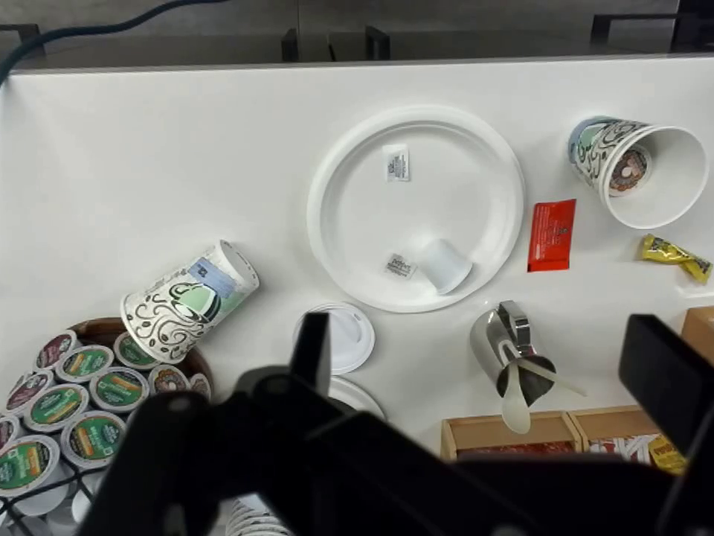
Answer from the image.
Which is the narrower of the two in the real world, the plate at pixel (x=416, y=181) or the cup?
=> The cup
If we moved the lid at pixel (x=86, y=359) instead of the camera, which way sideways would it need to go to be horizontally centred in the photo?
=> Right
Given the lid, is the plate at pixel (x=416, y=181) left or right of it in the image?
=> Right
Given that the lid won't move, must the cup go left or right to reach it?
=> Left
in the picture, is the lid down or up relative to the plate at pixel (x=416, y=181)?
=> Down
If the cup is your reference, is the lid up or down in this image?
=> Down
